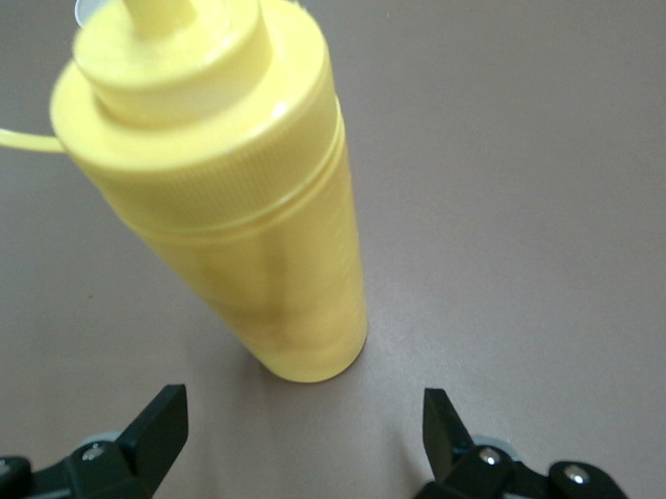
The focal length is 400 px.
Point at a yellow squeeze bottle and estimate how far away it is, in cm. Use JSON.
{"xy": [195, 108], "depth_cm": 7.5}
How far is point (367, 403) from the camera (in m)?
0.202
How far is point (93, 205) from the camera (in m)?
0.292
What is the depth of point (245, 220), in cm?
8.9
